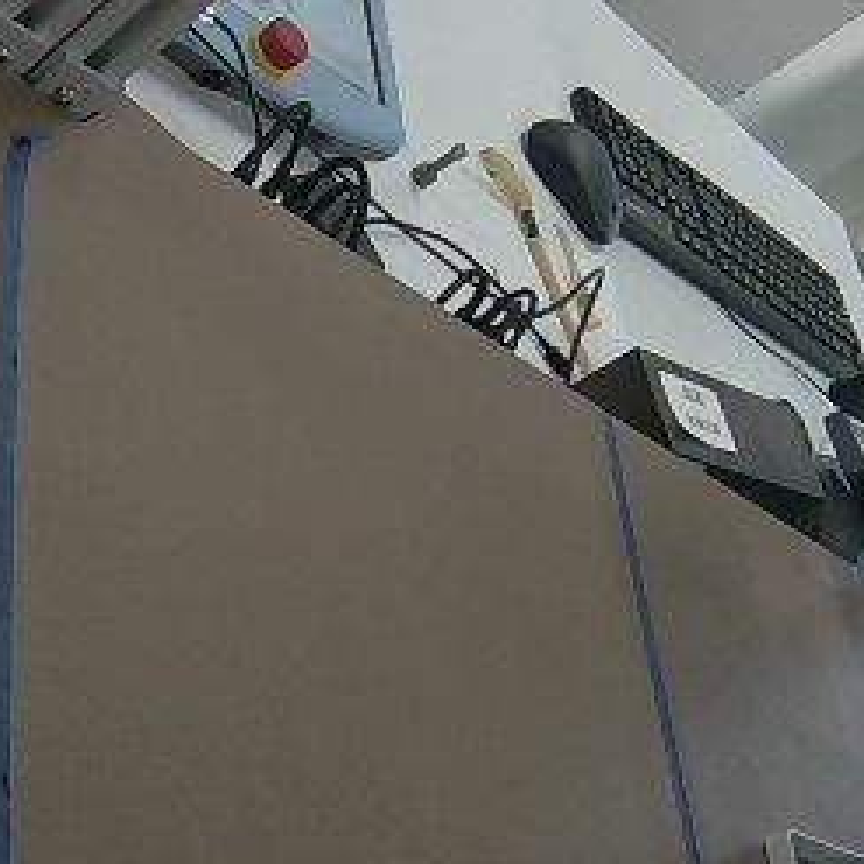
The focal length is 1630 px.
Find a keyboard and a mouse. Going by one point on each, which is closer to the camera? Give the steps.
Keyboard: at (690, 222), depth ≈ 141.0 cm
Mouse: at (564, 152), depth ≈ 124.3 cm
Compare the depths: 124.3 < 141.0
Closer to the camera: mouse
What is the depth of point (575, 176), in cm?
124.6
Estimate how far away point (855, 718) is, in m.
0.988
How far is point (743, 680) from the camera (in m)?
0.895
